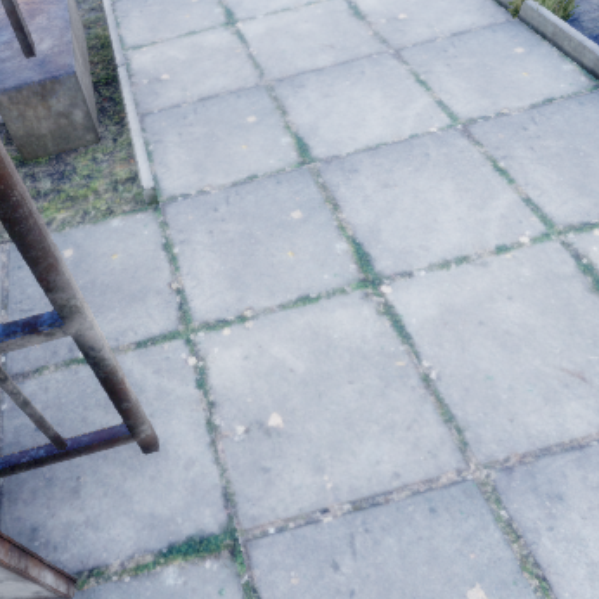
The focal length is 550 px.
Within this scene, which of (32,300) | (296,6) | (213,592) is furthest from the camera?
(296,6)

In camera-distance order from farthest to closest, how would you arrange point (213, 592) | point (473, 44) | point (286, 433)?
1. point (473, 44)
2. point (286, 433)
3. point (213, 592)

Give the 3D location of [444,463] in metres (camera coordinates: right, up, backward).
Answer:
(0.56, -0.66, -2.49)

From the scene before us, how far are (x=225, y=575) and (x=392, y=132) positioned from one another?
9.11 feet

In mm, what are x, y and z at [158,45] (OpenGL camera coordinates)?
(-1223, 2200, -4481)

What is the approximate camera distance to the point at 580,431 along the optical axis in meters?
2.58

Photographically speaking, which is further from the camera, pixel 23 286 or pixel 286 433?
pixel 23 286

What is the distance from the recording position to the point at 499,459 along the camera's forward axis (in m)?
2.51

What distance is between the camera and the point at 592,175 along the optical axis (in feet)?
11.3

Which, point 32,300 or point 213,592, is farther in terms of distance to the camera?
point 32,300

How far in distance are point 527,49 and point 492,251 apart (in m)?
1.99

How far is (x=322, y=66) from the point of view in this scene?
13.8 feet

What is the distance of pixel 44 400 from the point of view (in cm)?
261

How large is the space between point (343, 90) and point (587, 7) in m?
2.04

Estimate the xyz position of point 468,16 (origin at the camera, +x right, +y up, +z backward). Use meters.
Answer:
(1.29, 2.25, -4.51)

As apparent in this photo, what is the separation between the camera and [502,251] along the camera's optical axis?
10.3 feet

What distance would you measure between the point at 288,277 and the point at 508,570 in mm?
1555

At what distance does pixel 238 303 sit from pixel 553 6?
3334mm

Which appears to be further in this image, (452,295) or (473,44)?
(473,44)

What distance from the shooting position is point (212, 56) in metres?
4.35

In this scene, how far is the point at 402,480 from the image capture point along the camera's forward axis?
2.45m

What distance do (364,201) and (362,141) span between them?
56cm

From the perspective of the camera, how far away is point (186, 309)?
292 cm
